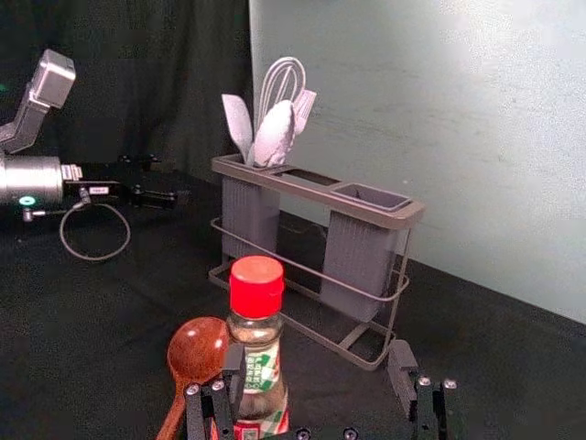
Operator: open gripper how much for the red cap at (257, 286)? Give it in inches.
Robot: 1.2 inches.
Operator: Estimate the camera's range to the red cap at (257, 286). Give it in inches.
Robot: 7.5 inches.
